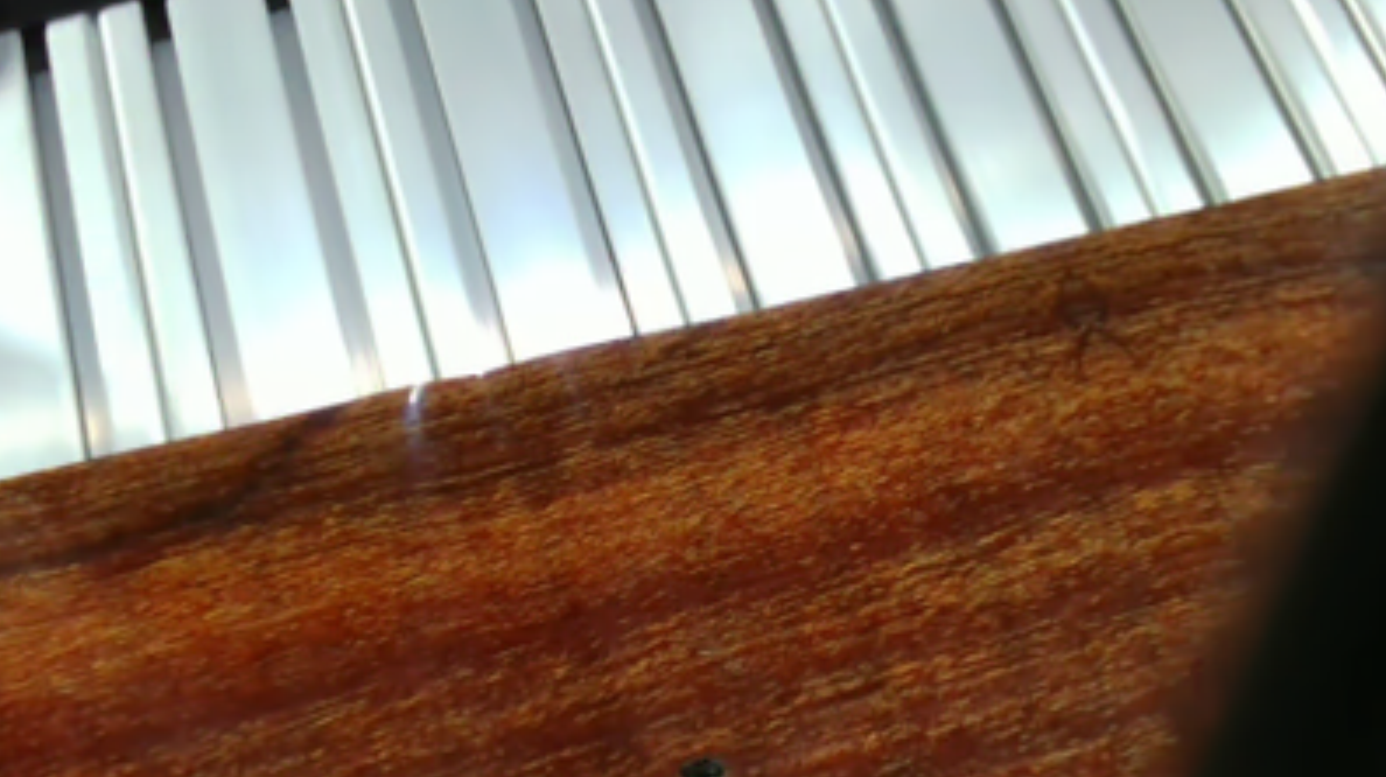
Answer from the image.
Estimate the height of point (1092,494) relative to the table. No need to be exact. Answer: 0 centimeters
